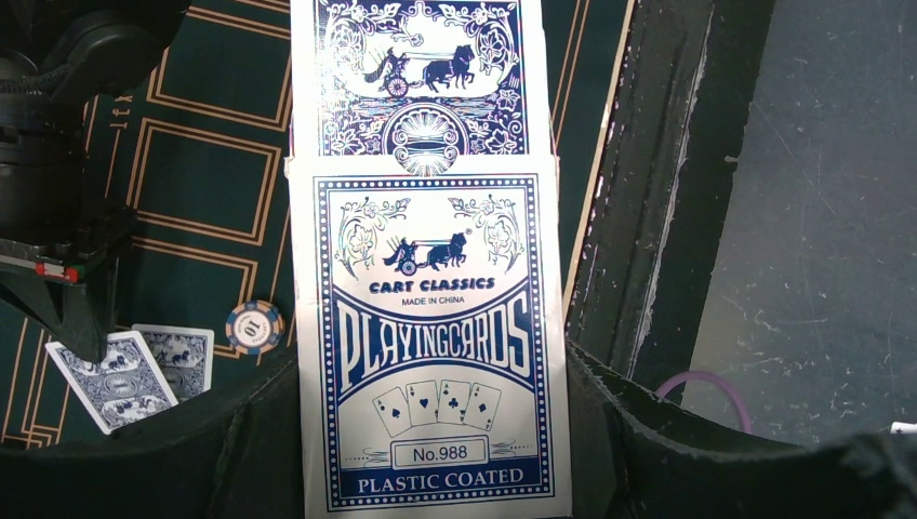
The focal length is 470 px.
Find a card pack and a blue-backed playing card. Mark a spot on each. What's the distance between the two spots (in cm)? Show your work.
Card pack: at (422, 168), depth ≈ 11.1 cm
Blue-backed playing card: at (119, 386), depth ≈ 35.7 cm
Offset in the image plane ≈ 28.5 cm
Depth offset = 35.7 − 11.1 = 24.6 cm
Total distance = √(offset in the image plane² + depth offset²) = √(28.5² + 24.6²) = 37.6 cm
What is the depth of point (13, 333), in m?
0.356
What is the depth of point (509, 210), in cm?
11.2
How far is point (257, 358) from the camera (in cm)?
36.9
